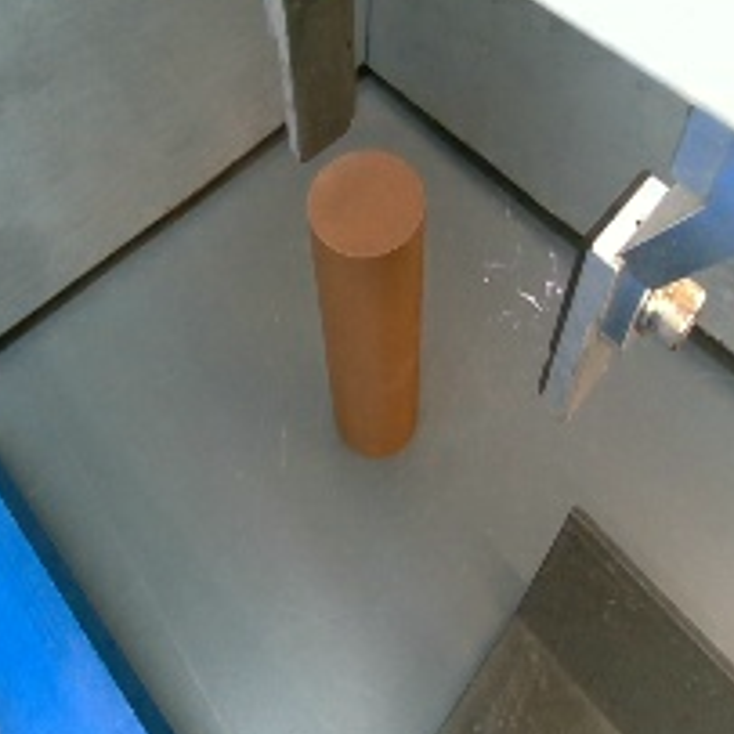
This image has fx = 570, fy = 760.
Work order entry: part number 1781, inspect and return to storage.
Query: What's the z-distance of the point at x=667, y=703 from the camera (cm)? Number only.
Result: 18.9
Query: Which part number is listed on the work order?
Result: The work order lists part number 1781.
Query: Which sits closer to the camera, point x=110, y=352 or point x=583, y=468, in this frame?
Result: point x=583, y=468
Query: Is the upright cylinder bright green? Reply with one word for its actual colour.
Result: Brown
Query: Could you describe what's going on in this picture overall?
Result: A cylinder stands upright on a smooth grey surface, with grey panels meeting in a corner behind it. Metal pieces reach in from the top and right, including one attached with a bolt, while a blue object sits at the lower left and a dark angular piece at the lower right.
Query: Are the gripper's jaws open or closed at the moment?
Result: They look open.
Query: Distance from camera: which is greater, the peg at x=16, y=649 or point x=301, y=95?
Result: peg at x=16, y=649
